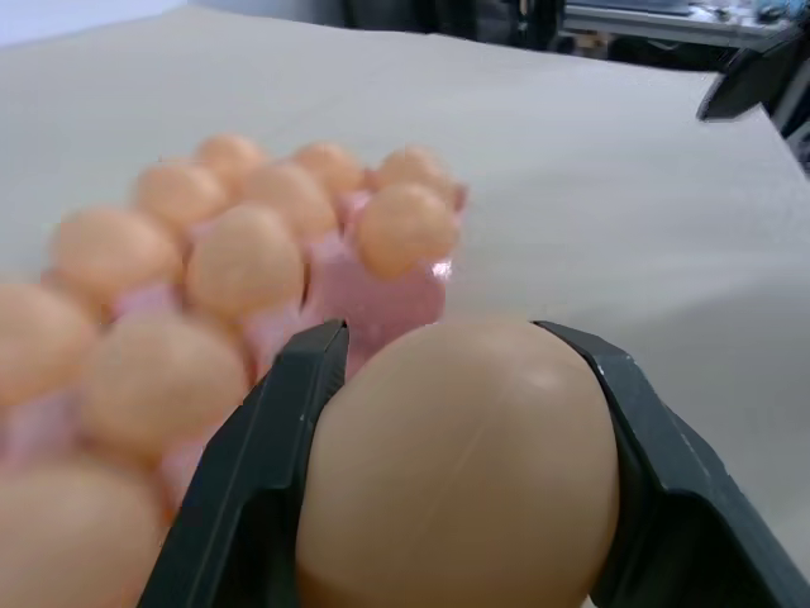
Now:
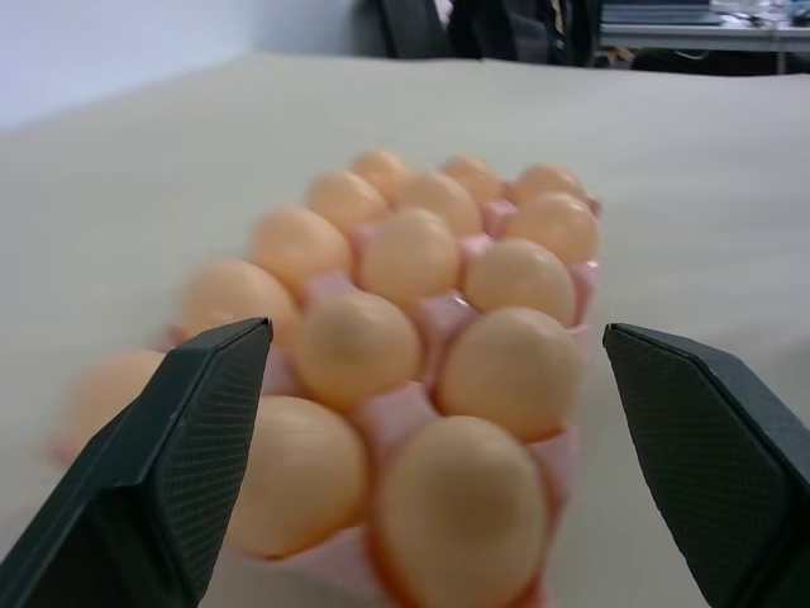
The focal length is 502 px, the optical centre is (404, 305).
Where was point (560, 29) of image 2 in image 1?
[523, 10]
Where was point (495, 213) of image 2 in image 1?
[353, 204]
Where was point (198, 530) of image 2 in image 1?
on the gripper
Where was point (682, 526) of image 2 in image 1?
on the gripper
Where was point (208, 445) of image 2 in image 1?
on the gripper
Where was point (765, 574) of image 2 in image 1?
on the gripper
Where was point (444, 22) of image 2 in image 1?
out of view
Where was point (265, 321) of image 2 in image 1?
on the gripper
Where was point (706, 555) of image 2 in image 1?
on the gripper
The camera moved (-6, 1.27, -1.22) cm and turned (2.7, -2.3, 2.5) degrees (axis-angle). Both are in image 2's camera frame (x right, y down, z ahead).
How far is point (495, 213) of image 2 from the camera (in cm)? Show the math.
In image 1: (353, 204)
Lens distortion: small
With the camera's turn undone = (353, 204) rotated by (-2.7, 2.3, -2.5) degrees = (370, 231)
Disparity in x = 370 - 495 = -125 px
Pixels from centre = 370 - 404 = -34 px
Depth = (focal length · move right - pixels from centre · move ahead) / disparity = (502 · (-6) - (-34) · (-1.22)) / (-125) = (-3012 - 41.48) / (-125) = -3053.48 / (-125) = 24.4 cm
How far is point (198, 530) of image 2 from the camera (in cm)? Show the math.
In image 1: it moves with the camera, so can't triangulate
Estimated depth ≈ 6.7 cm
